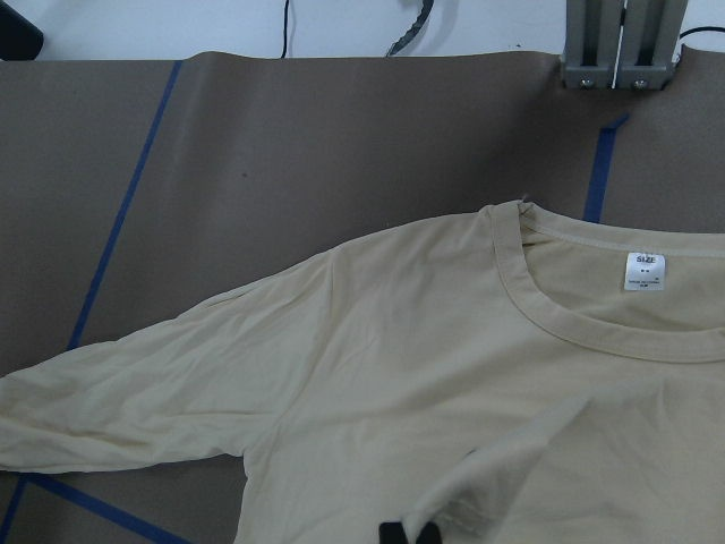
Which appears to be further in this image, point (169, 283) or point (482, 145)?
point (169, 283)

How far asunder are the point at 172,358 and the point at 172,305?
47 millimetres

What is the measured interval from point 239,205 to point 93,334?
6.79 inches

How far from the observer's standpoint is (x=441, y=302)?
1.175 feet

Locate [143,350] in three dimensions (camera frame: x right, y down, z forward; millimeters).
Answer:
(-179, 65, 425)

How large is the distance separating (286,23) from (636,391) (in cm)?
55.5

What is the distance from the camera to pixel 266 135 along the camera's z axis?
455 mm

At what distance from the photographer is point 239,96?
479 millimetres

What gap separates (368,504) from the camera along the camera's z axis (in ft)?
1.090

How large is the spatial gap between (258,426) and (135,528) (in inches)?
4.86

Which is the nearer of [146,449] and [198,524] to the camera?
[198,524]

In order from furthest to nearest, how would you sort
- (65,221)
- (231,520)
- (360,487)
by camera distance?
(65,221) > (231,520) > (360,487)

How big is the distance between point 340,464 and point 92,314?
0.270 meters

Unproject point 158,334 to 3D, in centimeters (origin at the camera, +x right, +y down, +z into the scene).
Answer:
(-16.7, 5.2, 42.4)

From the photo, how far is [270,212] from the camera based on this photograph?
0.431 metres

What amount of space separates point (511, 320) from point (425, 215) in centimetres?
9.8

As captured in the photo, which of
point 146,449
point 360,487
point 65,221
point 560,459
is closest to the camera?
point 560,459

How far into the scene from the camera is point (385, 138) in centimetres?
41.2

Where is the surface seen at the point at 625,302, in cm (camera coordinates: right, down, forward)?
(15.9, 1.9, 31.7)

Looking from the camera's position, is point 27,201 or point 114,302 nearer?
point 114,302

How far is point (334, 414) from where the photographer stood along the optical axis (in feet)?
1.177

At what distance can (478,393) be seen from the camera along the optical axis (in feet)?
1.084

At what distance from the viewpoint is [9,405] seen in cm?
45.6
